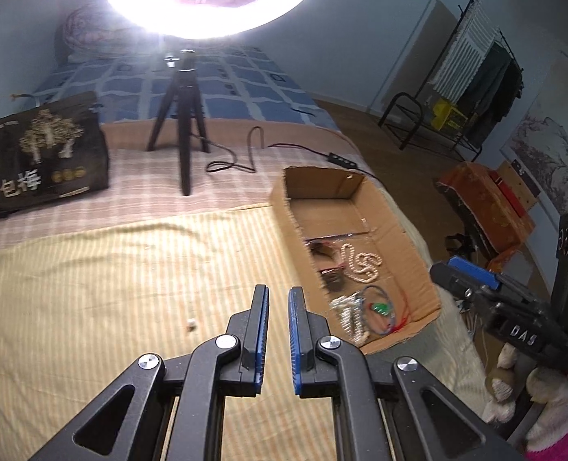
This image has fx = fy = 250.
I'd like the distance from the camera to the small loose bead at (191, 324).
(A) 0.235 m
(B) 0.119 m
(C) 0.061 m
(A)

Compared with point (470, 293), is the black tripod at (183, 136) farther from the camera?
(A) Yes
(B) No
(A)

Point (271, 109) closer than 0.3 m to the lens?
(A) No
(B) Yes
(A)

